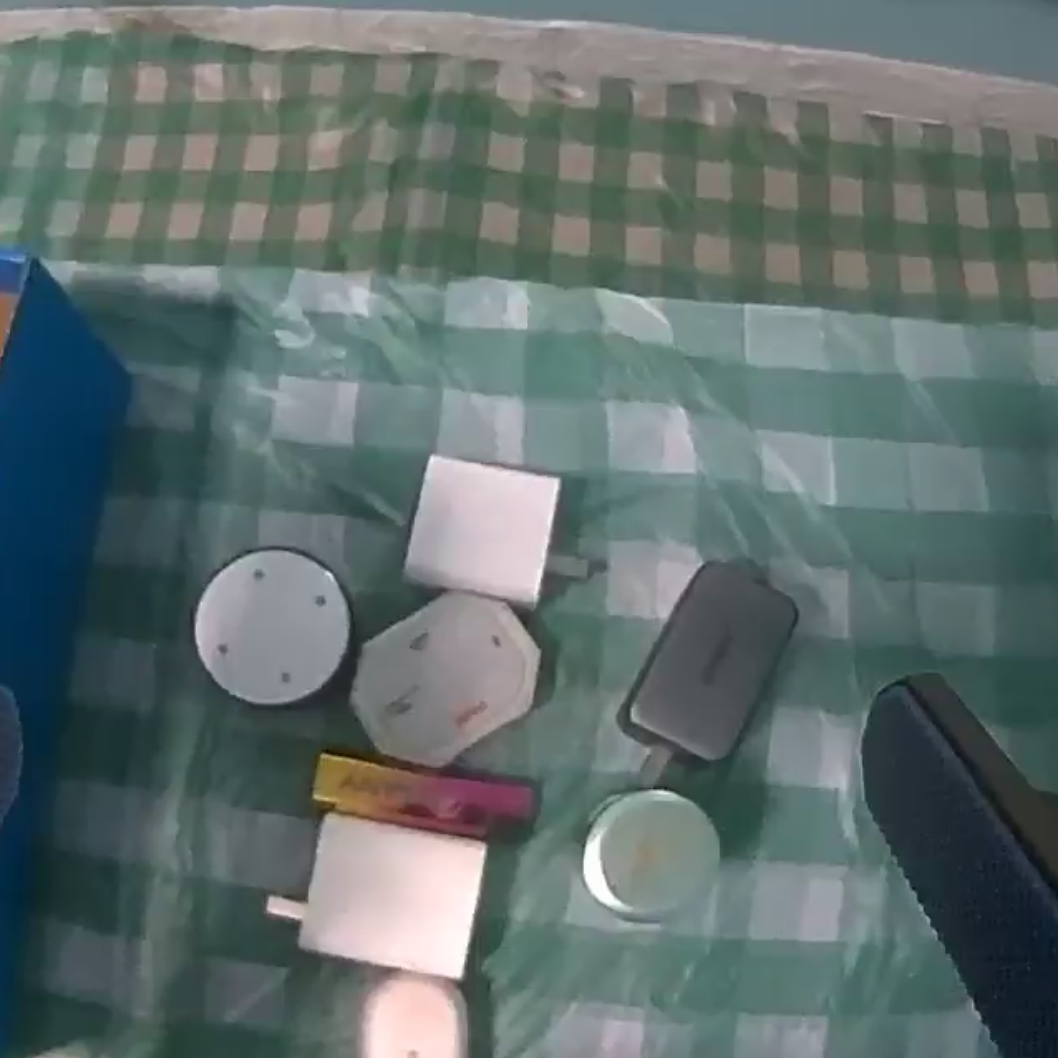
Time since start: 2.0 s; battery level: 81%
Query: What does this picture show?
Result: Several small items, including white blocks, round discs and a dark rounded rectangular object, lie on a checked cloth, with a blue box at the left and parts of a gripper at the edges.
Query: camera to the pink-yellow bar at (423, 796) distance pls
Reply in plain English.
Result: Maybe 13.7 in.
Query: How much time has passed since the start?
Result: 2.0 s have passed since the start.
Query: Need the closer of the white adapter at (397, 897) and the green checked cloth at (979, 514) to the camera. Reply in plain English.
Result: The white adapter, it seems.
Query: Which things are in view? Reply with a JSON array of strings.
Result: ["green and white checked cloth", "blue box", "round grey disc with four dark dots", "white square block with a prong", "pale octagonal object", "dark grey rounded rectangular object", "yellow and pink bar", "white block with a tab on its left", "round pale green object", "pale rounded object at the bottom edge", "dark gripper finger"]
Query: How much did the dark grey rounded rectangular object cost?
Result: The photo can't show what it cost, so I can't tell.
